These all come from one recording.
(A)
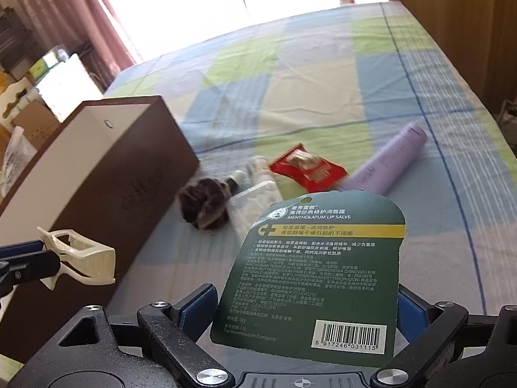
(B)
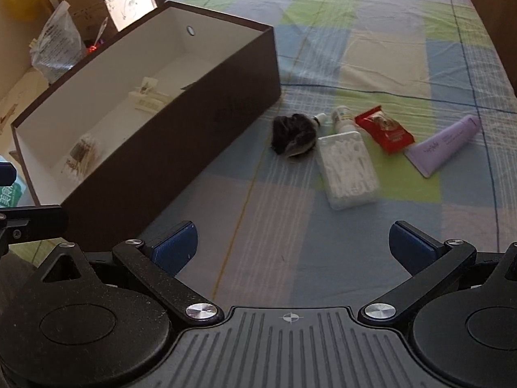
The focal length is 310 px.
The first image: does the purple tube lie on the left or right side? right
